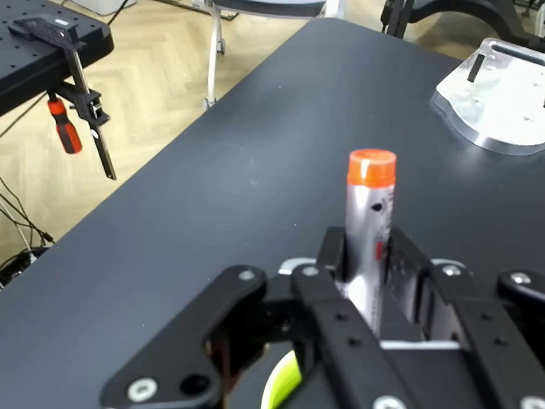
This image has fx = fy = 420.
From where the picture was taken, point <420, 283> is about 138 millimetres away.
From where the picture was taken, the mug seen at <283, 382> is about 247 millimetres away.
From where the picture was taken, point <321, 261> is about 145 millimetres away.
From where the picture was taken, point <222, 215> is about 438 millimetres away.
